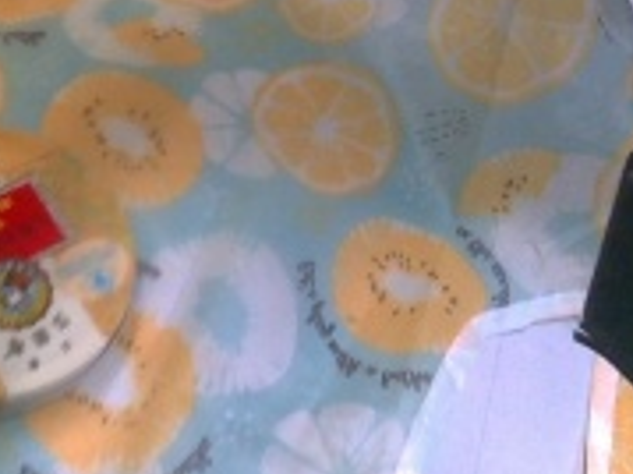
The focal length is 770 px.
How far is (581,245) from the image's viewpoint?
0.25 metres

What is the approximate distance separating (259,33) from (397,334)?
111 mm

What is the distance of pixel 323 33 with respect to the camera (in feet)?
0.88

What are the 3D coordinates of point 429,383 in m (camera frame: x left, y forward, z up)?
(-0.030, 0.221, -0.040)

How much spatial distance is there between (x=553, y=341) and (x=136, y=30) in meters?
0.16

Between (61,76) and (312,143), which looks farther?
(312,143)

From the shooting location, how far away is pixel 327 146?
251 millimetres

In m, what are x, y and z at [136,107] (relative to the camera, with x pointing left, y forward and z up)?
(0.055, 0.230, 0.040)

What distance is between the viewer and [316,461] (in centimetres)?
20.0

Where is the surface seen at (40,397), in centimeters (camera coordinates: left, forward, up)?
(6.0, 16.1, -3.6)

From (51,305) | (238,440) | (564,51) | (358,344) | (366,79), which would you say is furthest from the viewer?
(366,79)

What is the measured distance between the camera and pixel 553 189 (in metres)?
0.25

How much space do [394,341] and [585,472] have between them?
0.06 m

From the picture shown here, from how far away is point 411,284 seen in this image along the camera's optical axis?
0.775ft

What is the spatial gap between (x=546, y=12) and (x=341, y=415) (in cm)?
13.2

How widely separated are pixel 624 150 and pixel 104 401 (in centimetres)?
16.7

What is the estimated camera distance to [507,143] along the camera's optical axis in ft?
0.82

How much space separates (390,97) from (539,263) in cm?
7.1

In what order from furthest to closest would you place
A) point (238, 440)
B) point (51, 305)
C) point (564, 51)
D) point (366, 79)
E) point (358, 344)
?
1. point (366, 79)
2. point (564, 51)
3. point (358, 344)
4. point (238, 440)
5. point (51, 305)

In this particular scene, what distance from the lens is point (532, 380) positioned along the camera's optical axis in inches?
9.40

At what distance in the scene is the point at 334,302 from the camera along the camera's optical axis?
225mm

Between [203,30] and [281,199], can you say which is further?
[203,30]
